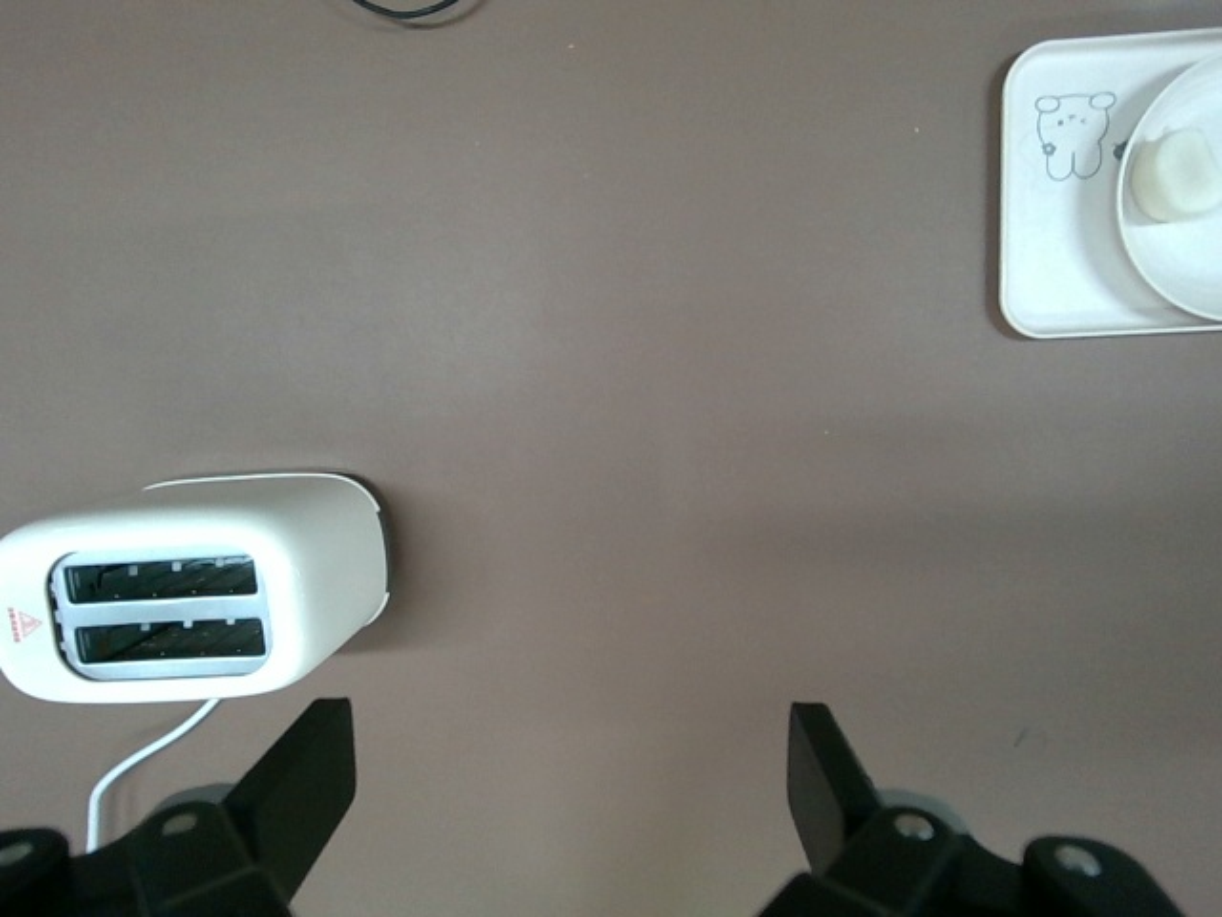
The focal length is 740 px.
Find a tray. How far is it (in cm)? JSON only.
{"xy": [1075, 96], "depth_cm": 56.6}
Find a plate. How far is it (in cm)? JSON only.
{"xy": [1177, 256], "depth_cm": 57.4}
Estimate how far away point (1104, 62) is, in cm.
56.2
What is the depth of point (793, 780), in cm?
14.8
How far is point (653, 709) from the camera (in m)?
0.644
